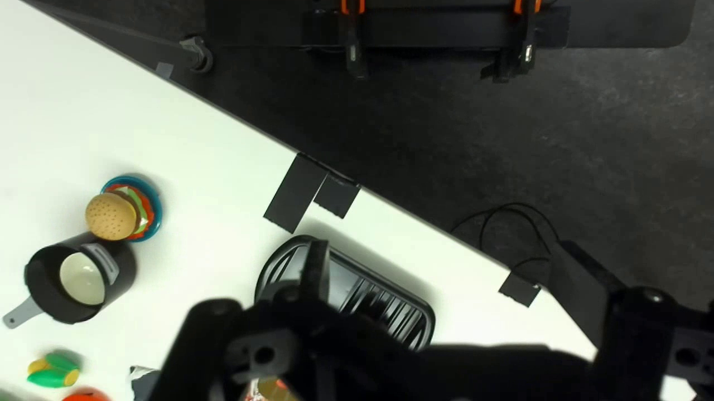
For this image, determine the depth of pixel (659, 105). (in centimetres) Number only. 121.7
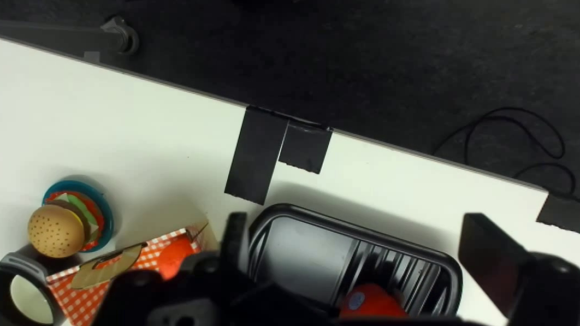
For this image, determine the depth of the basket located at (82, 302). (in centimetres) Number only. 44.5
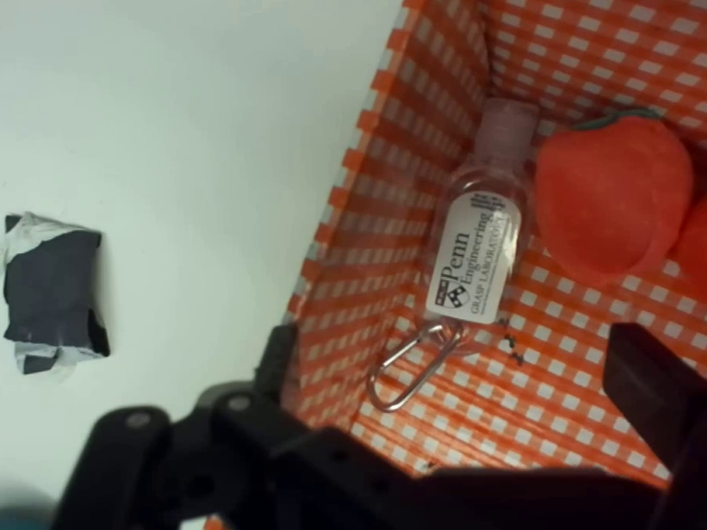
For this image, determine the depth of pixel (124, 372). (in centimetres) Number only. 27.6
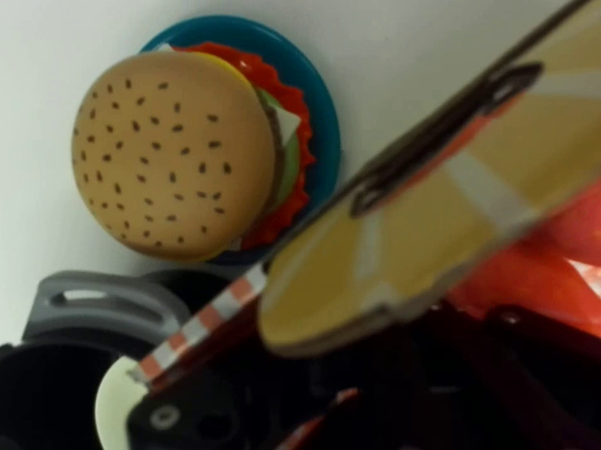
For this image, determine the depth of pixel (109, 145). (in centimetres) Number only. 13.0
